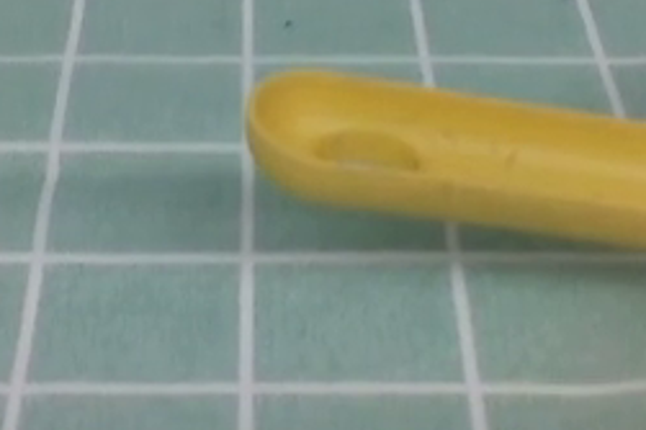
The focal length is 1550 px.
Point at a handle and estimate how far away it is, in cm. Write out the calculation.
Location: (374, 145)
Edges: (505, 227), (522, 104)
Apparent size = √((522 - 505)² + (227 - 104)²) = 124 px
Physical size ≈ 2.7 cm
Distance = focal length × physical size / apparent size = 1550 × 2.7 / 124 = 33.8 cm
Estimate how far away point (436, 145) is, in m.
0.318
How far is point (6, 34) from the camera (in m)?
0.464
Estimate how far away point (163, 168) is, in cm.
41.4
